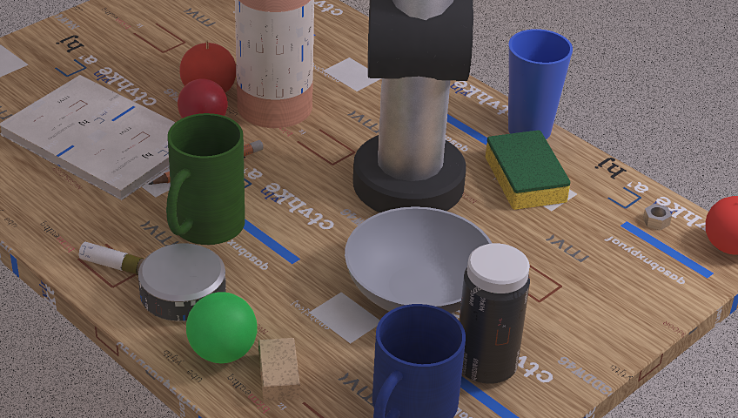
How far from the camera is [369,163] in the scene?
1580mm

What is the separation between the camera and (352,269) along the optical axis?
145.2cm

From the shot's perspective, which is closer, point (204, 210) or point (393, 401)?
point (393, 401)

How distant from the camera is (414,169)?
1.548 meters

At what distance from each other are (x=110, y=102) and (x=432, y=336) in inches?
21.38

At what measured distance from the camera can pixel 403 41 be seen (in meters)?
1.439

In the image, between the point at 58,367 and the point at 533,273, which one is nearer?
the point at 533,273

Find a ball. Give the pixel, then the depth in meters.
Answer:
[221, 327], 1.343 meters

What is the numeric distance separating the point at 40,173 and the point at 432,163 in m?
0.430

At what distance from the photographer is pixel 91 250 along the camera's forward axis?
1.479 meters

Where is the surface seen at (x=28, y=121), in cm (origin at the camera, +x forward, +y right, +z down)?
(165.0, -38.4, -9.9)

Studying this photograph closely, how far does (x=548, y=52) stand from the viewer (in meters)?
1.662

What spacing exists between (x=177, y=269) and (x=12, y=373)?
92.8cm

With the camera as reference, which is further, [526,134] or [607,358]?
[526,134]

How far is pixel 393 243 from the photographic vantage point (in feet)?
4.944

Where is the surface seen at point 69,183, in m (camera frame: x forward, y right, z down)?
(1.589, -0.326, -0.028)

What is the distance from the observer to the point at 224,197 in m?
1.486

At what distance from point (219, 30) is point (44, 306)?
0.750 meters

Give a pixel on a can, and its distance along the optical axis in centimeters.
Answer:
[179,279], 142.3 centimeters
